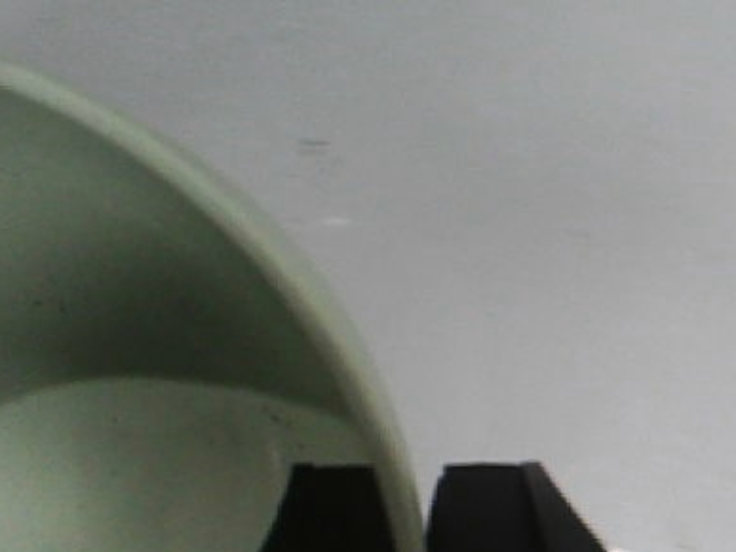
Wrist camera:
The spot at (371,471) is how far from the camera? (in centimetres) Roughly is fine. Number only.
11
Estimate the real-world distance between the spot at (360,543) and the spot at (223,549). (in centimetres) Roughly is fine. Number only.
7
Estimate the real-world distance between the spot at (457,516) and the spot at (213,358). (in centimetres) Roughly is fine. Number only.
7
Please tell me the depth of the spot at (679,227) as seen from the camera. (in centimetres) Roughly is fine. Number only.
25
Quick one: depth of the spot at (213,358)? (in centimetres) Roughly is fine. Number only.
16
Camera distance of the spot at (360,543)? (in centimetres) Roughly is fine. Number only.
10
